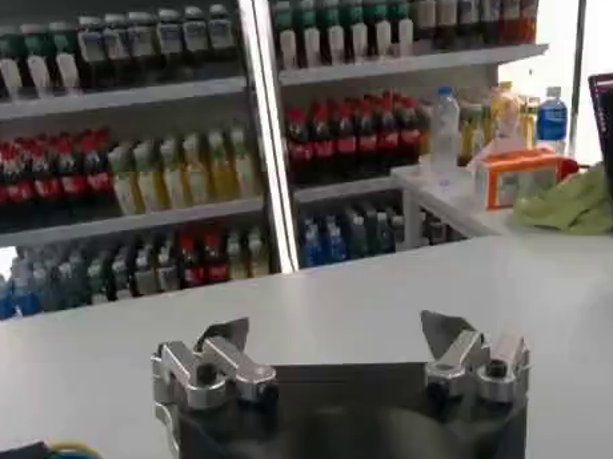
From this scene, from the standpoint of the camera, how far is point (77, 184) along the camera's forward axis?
1303 mm

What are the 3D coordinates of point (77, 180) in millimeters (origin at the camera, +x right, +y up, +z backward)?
(-660, 142, -1301)

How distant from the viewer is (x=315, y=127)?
1.367m

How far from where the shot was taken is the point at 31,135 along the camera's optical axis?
1.547m

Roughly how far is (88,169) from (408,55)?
1019mm

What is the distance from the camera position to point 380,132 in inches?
54.51

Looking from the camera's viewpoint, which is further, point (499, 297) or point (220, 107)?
point (220, 107)

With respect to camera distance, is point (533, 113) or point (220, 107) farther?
point (220, 107)

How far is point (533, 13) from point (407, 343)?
4.432 feet

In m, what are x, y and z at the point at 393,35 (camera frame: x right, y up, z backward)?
(0.270, 0.598, -1.347)

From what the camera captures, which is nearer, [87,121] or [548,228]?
[548,228]

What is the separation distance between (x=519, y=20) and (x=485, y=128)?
35.0cm

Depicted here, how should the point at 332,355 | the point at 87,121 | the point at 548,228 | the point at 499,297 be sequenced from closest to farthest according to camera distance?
the point at 332,355, the point at 499,297, the point at 548,228, the point at 87,121

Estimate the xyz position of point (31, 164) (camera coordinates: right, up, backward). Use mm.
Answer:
(-790, 187, -1296)

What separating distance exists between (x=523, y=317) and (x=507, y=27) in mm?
1236

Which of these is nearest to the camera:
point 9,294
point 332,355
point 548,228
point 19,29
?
point 332,355

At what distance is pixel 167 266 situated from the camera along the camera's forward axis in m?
1.394

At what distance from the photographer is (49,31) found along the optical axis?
1.231 meters

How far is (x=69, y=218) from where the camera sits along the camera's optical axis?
52.20 inches

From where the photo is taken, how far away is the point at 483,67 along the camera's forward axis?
1707mm

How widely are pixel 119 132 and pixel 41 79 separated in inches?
13.94

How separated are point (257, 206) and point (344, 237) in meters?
0.309

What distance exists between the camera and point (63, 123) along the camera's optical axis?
1.546 m
